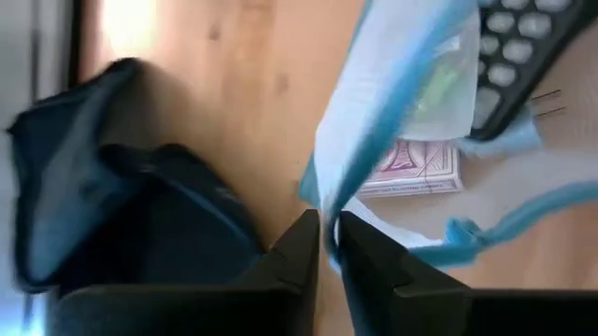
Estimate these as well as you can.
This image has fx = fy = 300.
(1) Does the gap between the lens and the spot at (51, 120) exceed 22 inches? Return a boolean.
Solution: false
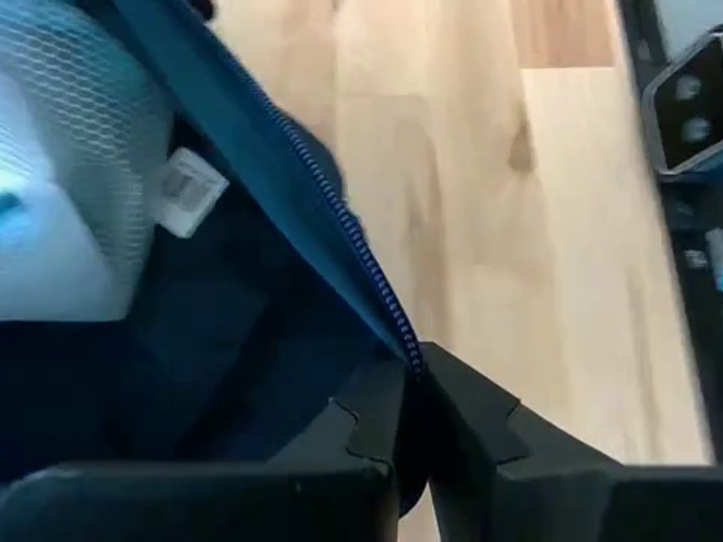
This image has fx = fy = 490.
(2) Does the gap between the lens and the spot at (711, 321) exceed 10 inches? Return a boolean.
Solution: false
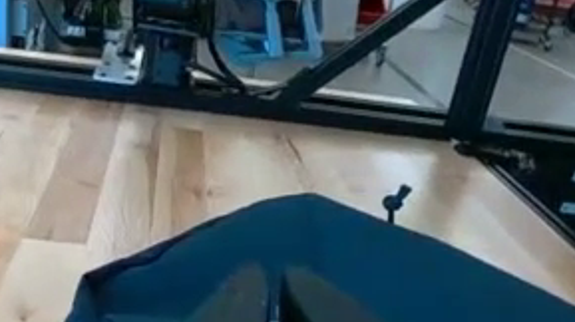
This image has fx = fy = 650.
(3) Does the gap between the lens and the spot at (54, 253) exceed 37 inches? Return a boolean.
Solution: false
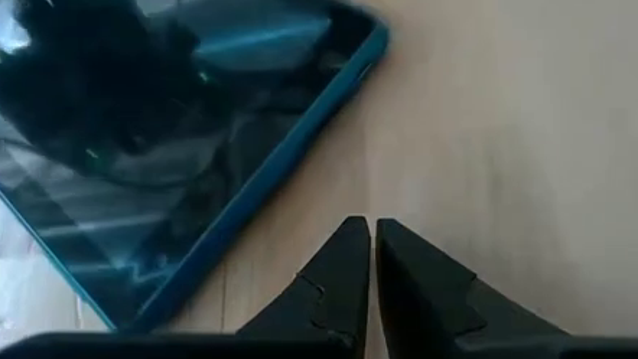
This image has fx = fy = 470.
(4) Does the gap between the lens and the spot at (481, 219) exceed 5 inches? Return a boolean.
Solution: false
